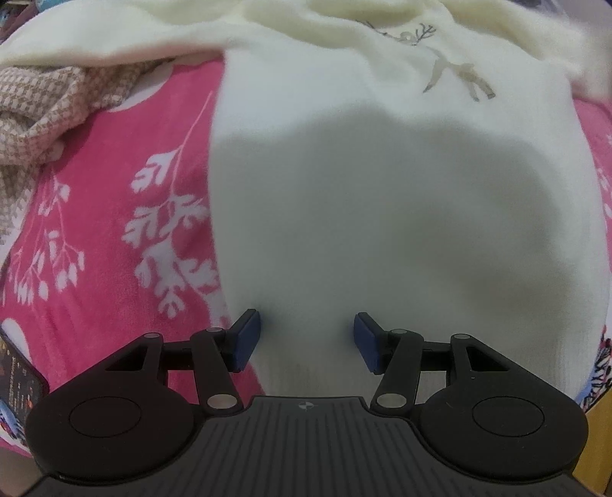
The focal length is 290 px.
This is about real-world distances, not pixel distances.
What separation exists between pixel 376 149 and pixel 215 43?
8.20 inches

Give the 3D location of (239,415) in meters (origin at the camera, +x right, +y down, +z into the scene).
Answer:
(-0.016, 0.036, 0.057)

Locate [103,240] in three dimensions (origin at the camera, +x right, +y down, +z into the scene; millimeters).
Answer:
(-162, -12, 184)

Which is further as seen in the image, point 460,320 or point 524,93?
point 524,93

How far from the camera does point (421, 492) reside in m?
0.035

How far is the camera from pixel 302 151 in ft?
0.626

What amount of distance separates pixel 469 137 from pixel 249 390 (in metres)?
0.245

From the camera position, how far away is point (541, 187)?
182 mm

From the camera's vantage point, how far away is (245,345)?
0.111 m

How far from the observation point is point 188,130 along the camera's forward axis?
8.52 inches

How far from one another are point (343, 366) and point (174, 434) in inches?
4.41

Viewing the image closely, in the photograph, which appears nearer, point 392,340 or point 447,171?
point 392,340

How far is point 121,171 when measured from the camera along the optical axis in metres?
0.206

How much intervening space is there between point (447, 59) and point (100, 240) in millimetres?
375

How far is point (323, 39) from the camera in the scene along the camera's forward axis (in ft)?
0.762

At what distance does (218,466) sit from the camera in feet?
0.136

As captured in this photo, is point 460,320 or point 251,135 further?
point 251,135
